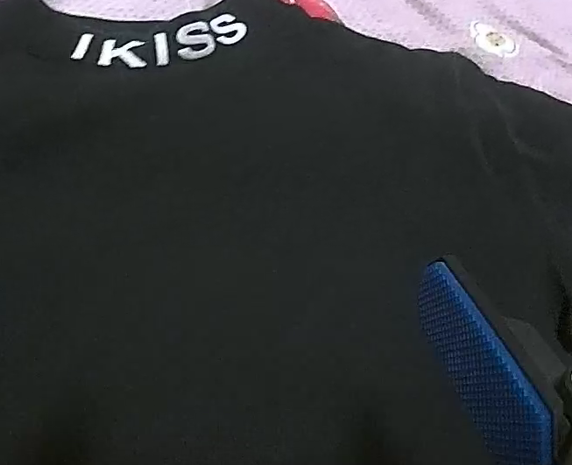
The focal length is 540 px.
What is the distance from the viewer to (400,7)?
328 mm

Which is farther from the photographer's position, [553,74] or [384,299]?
[553,74]

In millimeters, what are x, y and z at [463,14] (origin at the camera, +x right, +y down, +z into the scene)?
(128, -143, 339)

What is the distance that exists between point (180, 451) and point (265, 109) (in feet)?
0.523

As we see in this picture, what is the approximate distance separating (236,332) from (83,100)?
0.125 m

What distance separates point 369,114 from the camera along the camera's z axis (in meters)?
0.268

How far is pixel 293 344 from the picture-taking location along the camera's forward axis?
0.211 m

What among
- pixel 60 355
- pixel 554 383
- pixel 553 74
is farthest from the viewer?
pixel 553 74

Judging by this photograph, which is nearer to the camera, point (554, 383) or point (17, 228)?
point (554, 383)

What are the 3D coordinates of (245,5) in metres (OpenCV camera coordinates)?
(-0.020, -0.124, 0.278)

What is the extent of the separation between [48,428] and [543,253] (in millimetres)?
238

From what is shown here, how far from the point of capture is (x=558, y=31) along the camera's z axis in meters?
0.361

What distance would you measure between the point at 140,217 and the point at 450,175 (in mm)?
153

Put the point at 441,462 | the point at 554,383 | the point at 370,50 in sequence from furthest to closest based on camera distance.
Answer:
the point at 370,50, the point at 441,462, the point at 554,383

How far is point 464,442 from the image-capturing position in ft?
0.705

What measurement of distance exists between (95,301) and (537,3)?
15.09 inches

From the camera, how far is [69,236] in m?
0.204

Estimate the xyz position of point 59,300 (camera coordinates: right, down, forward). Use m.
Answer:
(-0.084, 0.029, 0.192)

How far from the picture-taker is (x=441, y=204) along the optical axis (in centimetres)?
25.7

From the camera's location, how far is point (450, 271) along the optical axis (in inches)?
4.57

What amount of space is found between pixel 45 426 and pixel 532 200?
25.1 cm

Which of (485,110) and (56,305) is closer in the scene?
(56,305)

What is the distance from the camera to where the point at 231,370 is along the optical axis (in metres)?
0.199
